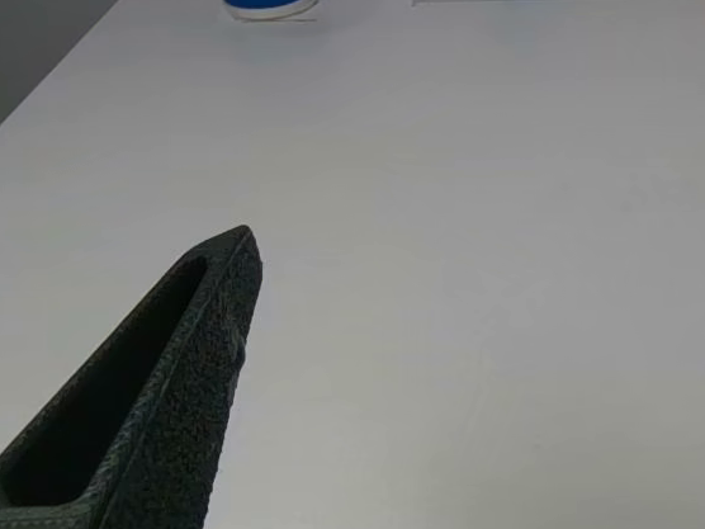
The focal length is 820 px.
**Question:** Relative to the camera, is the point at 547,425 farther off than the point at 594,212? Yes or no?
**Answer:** No.

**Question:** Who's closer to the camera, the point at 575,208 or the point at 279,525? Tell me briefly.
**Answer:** It looks like the point at 279,525 is nearer.

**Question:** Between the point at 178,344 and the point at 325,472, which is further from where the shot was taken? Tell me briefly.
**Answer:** The point at 325,472.

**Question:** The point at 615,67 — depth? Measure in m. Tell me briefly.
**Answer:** Depth: 0.426 m.

